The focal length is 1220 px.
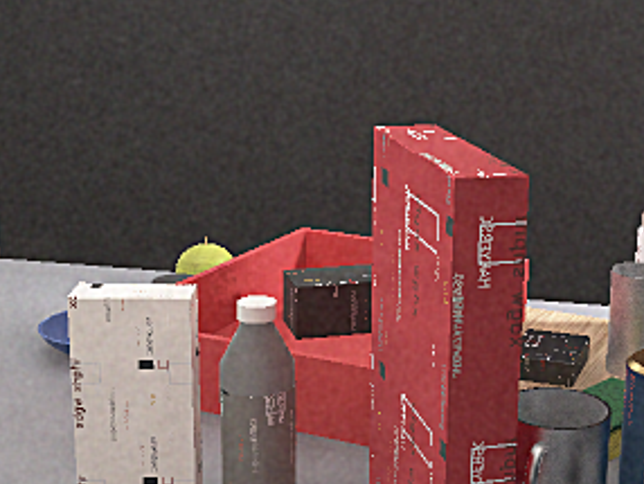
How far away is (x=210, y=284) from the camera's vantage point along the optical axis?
135.9 cm

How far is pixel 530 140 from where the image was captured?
1.695 metres

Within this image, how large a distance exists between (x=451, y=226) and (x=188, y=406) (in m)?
0.289

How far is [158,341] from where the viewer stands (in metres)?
0.936

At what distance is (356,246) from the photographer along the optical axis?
1.503 meters

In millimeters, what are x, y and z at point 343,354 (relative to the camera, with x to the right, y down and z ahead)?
(23, 121, 1309)

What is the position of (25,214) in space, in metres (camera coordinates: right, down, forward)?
(-0.455, -0.042, 1.933)

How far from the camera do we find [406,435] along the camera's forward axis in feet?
2.964

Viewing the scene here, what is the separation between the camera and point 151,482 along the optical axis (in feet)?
3.172

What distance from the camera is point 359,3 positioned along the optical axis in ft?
5.615

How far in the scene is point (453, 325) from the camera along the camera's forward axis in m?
0.788

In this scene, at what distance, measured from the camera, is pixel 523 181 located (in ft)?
2.537

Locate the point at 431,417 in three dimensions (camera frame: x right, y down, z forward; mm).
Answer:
(75, 121, 840)
